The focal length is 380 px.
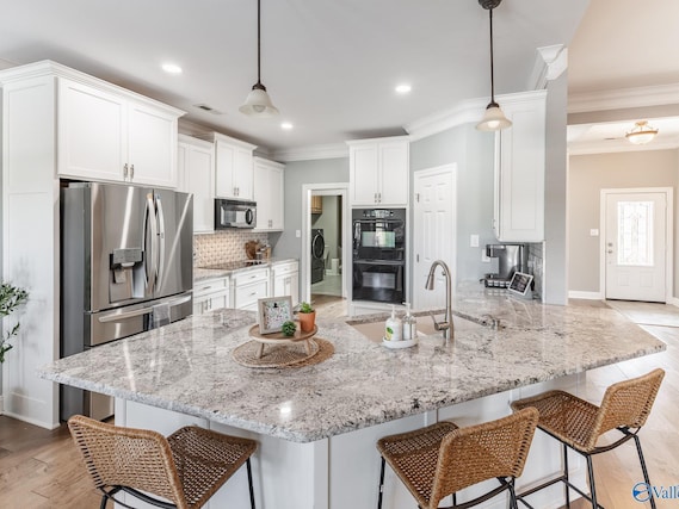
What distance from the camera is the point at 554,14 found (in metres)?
2.24

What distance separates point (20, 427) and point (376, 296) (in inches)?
143

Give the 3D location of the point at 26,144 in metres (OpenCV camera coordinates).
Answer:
(-2.22, -0.78, 2.64)

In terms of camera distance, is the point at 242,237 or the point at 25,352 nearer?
the point at 25,352

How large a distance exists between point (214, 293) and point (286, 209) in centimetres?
226

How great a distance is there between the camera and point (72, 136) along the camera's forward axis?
2.64 meters

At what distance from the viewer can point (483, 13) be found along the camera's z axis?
222 centimetres

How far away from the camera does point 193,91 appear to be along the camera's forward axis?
3.37 m

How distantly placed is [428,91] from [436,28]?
109 centimetres

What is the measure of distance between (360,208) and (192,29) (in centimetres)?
299

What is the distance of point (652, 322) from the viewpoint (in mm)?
5541

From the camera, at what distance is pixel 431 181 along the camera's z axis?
438 cm

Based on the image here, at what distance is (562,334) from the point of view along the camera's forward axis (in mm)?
1937

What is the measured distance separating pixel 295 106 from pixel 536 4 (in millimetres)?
2291

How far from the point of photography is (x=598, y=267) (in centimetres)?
699

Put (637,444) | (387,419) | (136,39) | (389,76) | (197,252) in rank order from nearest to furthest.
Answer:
(387,419) < (637,444) < (136,39) < (389,76) < (197,252)

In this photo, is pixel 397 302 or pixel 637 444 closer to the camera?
pixel 637 444

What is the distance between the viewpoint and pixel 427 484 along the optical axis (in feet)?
4.00

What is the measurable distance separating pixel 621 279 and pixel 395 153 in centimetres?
500

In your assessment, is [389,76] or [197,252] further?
[197,252]

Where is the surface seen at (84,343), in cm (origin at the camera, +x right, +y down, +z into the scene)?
(-179, 63, 262)

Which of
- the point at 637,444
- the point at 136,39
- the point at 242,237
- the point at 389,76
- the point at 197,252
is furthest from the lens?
the point at 242,237

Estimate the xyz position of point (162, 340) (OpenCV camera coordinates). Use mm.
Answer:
(-846, 411, 1805)
